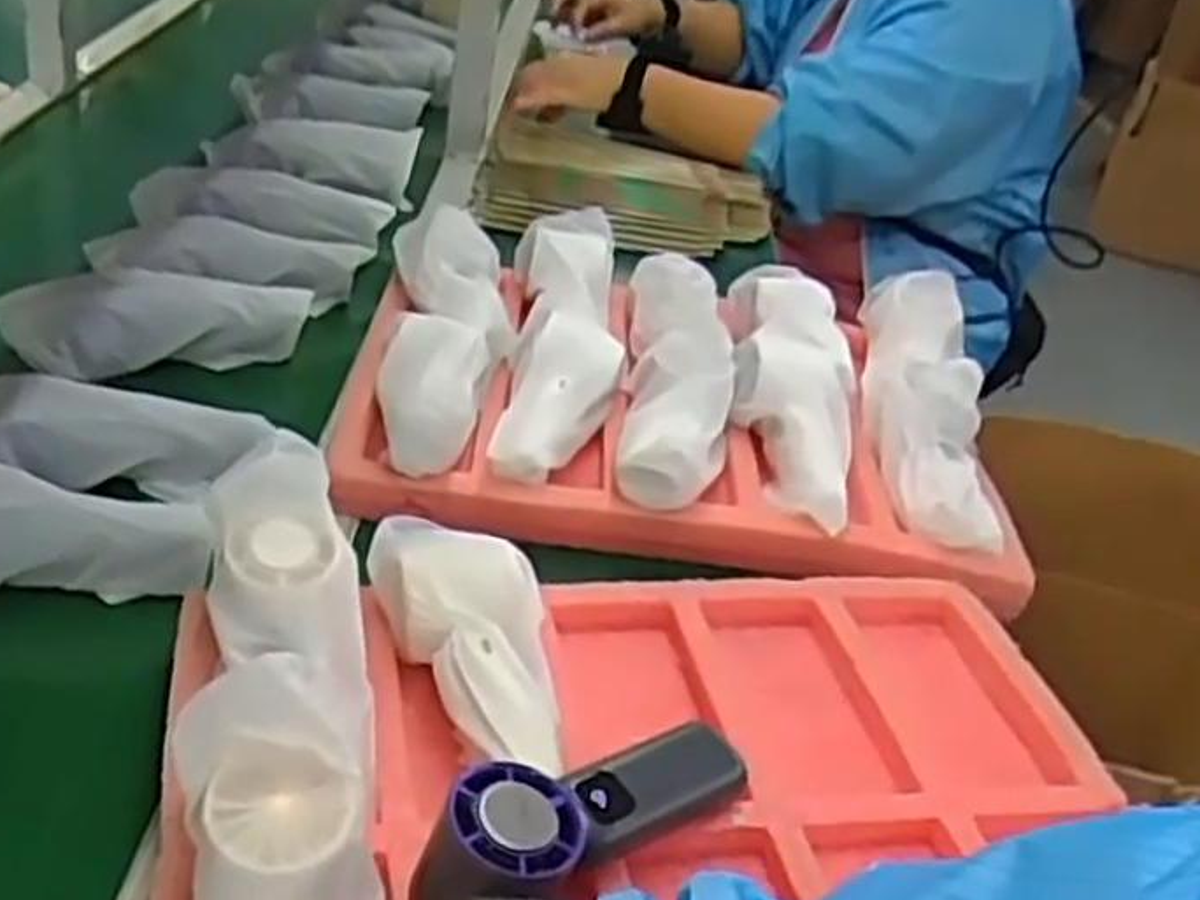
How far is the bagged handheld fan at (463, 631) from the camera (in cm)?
60.2
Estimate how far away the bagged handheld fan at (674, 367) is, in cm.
85.0
